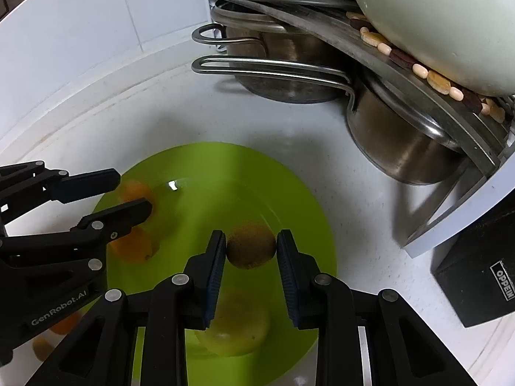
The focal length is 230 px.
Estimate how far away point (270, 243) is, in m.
0.111
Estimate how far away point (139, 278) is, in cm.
16.0
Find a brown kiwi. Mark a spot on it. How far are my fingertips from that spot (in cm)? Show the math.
Where the fingertips would meet: pixel (253, 237), depth ≈ 12.9 cm
Brown kiwi: pixel (250, 250), depth ≈ 10.7 cm
Ahead = object depth - fingertip depth = 10.7 - 12.9 = -2.2 cm
Right of the fingertips ≈ -0.1 cm
Down from the fingertips ≈ 0.0 cm
Distance = sqrt(ahead^2 + right^2 + down^2) = sqrt((-2.2)^2 + (-0.1)^2 + 0.0^2) = 2.2 cm
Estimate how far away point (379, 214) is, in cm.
18.3
